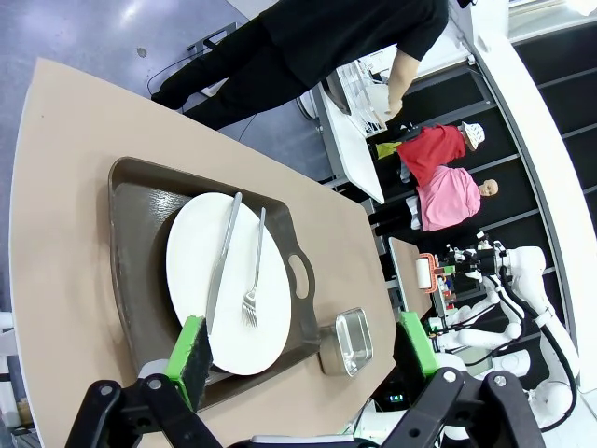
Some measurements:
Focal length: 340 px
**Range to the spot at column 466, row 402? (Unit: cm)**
roughly 8.8 cm

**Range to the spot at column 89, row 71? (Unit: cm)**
roughly 128.0 cm

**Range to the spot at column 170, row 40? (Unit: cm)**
roughly 188.1 cm

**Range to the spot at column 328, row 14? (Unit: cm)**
roughly 97.5 cm

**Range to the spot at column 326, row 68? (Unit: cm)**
roughly 112.3 cm

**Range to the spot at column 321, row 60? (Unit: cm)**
roughly 108.6 cm

